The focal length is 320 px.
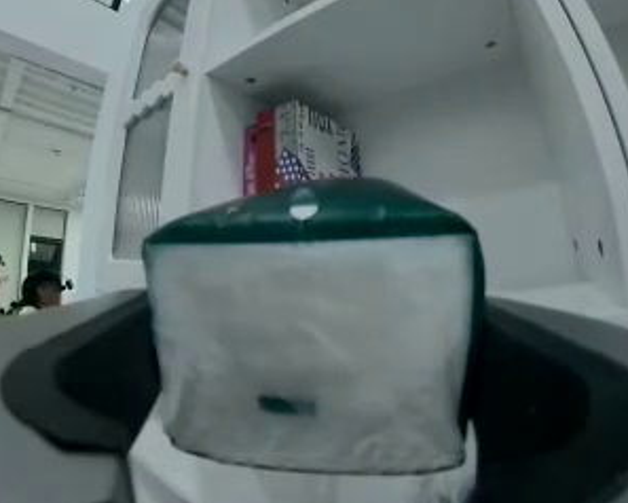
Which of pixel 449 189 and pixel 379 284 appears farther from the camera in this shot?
pixel 449 189

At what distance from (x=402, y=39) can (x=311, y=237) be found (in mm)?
362

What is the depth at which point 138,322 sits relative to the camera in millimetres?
94

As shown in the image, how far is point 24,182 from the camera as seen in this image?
413.7 centimetres

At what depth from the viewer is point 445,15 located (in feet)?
0.905

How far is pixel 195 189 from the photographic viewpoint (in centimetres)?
37.9

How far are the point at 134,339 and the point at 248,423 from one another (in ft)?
0.138

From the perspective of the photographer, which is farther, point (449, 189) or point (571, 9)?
point (449, 189)

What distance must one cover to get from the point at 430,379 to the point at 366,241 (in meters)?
0.045

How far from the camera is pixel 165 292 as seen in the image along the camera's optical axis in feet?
0.301

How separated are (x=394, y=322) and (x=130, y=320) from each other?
0.242 feet

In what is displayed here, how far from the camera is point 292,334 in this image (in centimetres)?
9.0

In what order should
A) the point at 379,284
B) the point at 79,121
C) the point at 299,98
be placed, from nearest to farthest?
the point at 379,284, the point at 299,98, the point at 79,121

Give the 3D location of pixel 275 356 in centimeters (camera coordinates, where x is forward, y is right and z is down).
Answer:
(9.3, -1.0, 3.0)

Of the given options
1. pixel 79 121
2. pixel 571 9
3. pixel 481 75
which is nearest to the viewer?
pixel 571 9

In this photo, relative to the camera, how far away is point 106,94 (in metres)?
1.402

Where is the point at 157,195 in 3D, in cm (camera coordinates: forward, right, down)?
(42.3, -22.0, -6.9)

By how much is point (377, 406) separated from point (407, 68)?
43.2 centimetres

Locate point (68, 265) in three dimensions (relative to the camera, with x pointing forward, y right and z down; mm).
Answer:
(5173, -4388, 519)

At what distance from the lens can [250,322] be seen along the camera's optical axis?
0.090 m

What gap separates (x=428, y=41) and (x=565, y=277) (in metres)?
0.343

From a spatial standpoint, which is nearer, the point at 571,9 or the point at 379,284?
the point at 379,284

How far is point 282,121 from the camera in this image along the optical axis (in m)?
0.392
